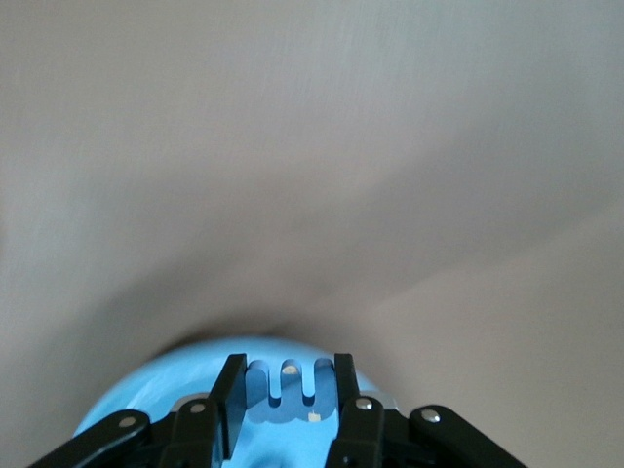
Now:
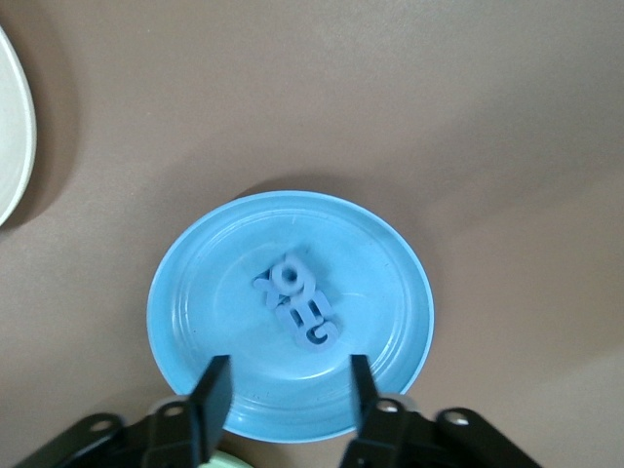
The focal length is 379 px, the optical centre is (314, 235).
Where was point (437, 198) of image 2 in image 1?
[410, 336]
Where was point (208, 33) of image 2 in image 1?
[155, 157]
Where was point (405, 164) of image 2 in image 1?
[377, 301]
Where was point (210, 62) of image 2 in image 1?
[156, 189]
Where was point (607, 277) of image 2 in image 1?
[584, 412]
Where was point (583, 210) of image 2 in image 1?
[561, 346]
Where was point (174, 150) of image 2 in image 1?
[108, 283]
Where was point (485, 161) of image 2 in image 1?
[462, 299]
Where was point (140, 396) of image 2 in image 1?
out of view
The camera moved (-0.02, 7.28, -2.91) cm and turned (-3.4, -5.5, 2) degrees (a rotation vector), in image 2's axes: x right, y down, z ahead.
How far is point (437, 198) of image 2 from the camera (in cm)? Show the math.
In image 1: (410, 336)
Lens distortion: small
With the camera's turn undone = (410, 336) rotated by (3.4, 5.5, -2) degrees = (451, 311)
Parallax in y = 311 - 198 = 113 px
Pixels from centre = 311 - 235 = 76 px
Depth = (focal length * move down - pixels from centre * move ahead) / parallax = (379 * 7.28 - 76 * (-2.91)) / 113 = (2759.12 - (-221.16)) / 113 = 2980.28 / 113 = 26.4 cm
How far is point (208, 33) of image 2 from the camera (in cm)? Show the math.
In image 1: (155, 157)
Lens distortion: small
With the camera's turn undone = (155, 157) rotated by (3.4, 5.5, -2) degrees = (192, 141)
Parallax in y = 141 - 33 = 108 px
Pixels from centre = 141 - 235 = -94 px
Depth = (focal length * move down - pixels from centre * move ahead) / parallax = (379 * 7.28 - (-94) * (-2.91)) / 108 = (2759.12 - 273.54) / 108 = 2485.58 / 108 = 23.0 cm
